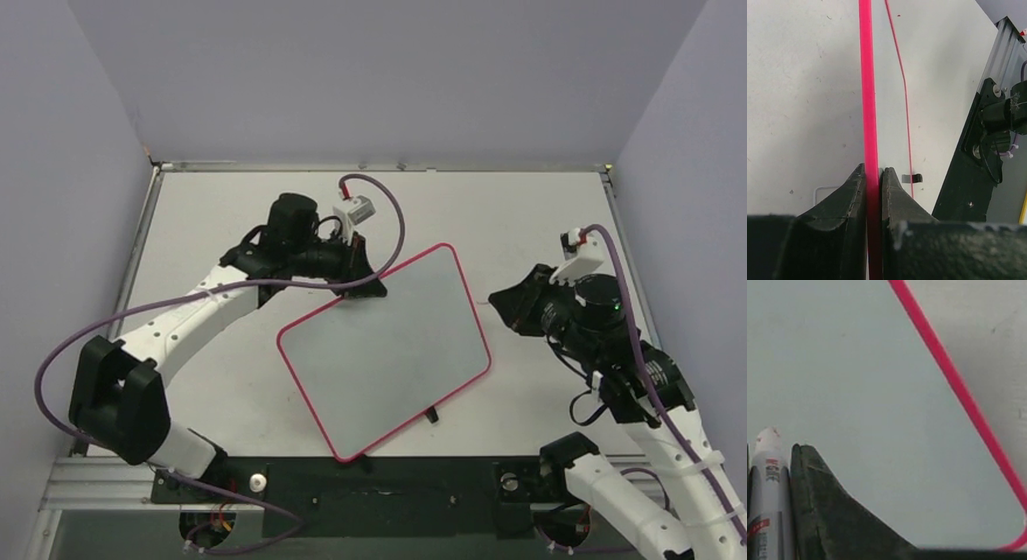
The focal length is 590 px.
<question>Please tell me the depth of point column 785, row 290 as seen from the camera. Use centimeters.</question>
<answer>~26.7 centimetres.</answer>
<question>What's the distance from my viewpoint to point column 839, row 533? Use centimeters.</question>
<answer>~8.7 centimetres.</answer>
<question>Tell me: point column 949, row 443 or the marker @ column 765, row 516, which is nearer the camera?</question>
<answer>The marker @ column 765, row 516.</answer>
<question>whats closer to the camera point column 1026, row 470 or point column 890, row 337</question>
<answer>Point column 890, row 337.</answer>
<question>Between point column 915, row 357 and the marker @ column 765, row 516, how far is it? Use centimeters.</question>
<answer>~19.5 centimetres.</answer>
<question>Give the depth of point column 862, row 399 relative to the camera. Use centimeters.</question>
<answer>~30.7 centimetres.</answer>
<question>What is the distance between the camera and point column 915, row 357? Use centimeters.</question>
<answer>~29.2 centimetres.</answer>
